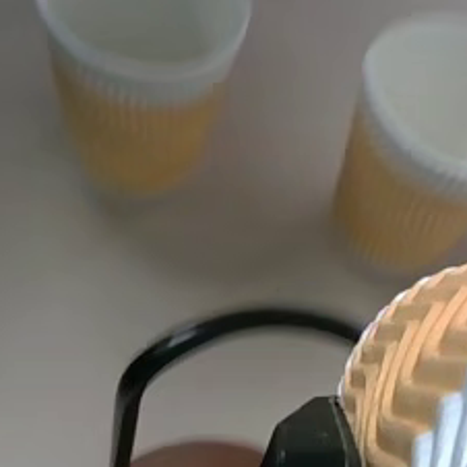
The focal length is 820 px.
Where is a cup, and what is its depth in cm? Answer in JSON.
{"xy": [143, 5], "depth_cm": 31.5}
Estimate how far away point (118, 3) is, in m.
0.31
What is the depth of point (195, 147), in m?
0.34
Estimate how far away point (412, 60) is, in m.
0.33
